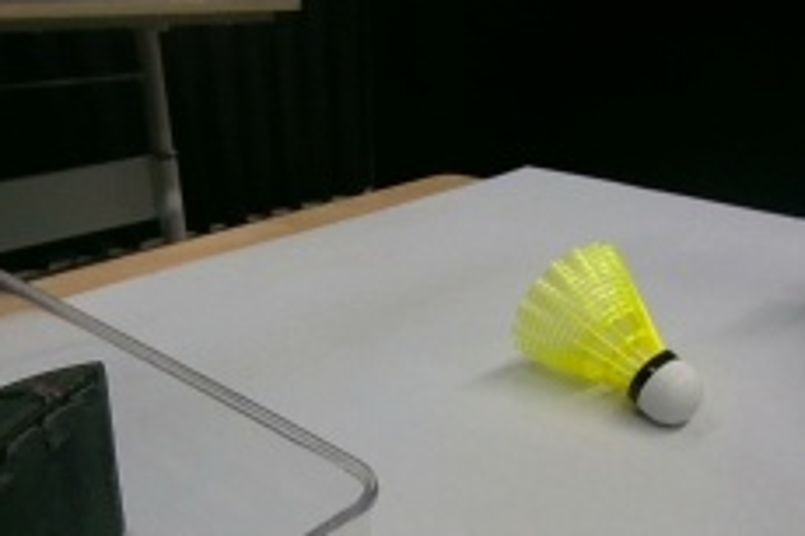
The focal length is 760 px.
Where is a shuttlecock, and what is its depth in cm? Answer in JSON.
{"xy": [586, 334], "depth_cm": 32.7}
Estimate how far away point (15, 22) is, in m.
1.198
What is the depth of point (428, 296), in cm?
44.6
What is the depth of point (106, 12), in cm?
128.5
